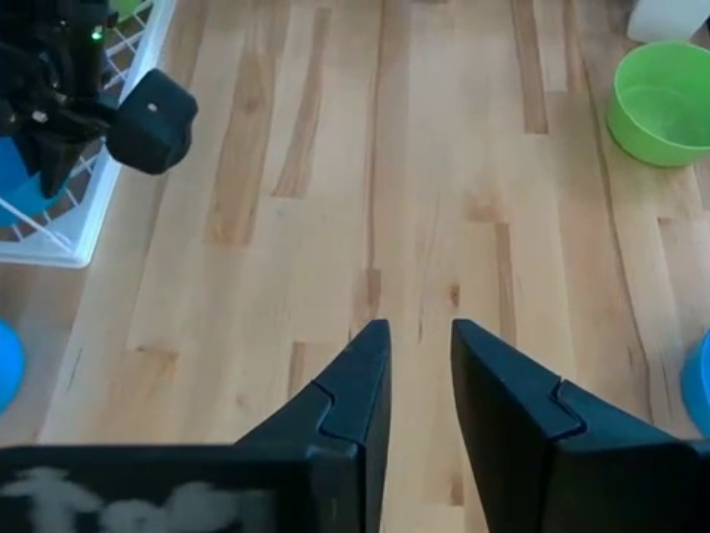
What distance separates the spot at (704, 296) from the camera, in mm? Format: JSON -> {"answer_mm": 375}
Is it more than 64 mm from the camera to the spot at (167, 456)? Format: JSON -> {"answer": false}
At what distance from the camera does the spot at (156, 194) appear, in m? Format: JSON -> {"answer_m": 0.438}
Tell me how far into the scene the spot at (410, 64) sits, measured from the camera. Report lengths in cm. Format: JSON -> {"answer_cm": 48.4}
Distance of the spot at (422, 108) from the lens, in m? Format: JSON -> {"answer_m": 0.461}
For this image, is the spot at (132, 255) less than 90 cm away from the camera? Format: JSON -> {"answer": true}
